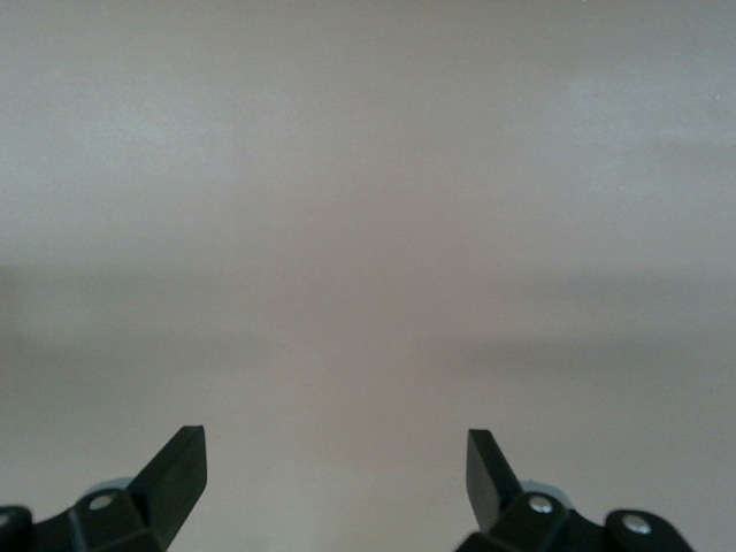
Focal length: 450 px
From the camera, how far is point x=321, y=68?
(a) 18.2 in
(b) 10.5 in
(a)
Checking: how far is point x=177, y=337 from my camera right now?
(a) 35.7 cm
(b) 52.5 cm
(b)
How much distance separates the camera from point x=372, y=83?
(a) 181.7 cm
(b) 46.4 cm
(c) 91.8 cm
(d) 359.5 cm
(b)
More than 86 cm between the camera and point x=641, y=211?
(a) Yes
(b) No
(b)
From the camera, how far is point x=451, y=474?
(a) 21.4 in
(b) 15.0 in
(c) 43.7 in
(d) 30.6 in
(a)
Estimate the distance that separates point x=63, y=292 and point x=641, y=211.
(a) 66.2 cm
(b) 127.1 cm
(a)
